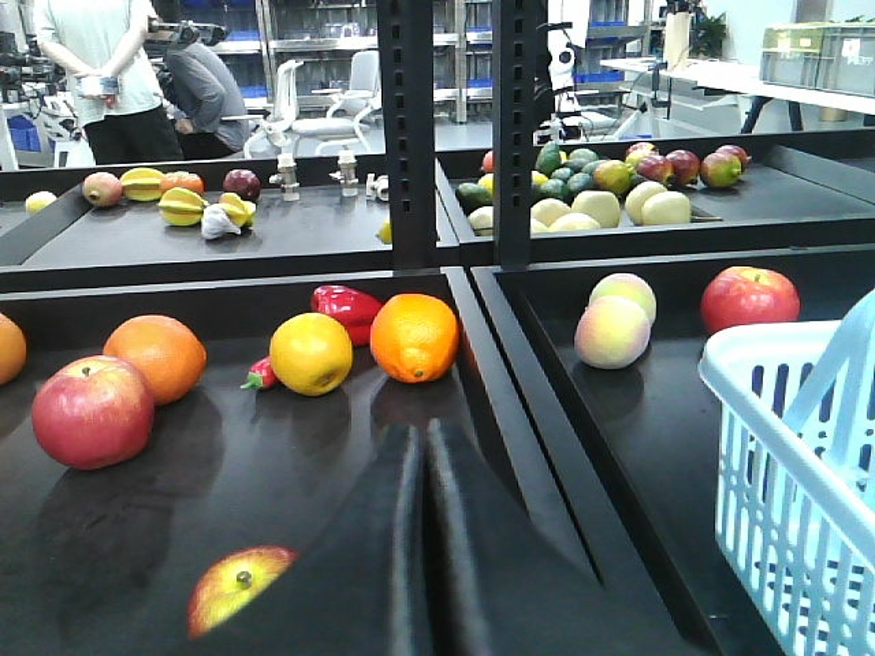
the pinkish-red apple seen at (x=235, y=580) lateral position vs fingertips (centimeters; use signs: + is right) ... -9.6
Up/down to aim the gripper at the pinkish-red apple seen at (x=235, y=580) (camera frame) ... down
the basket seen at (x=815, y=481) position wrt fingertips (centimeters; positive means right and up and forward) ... +18.4, -12.0, +15.5
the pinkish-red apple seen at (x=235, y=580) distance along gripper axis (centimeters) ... 18.6
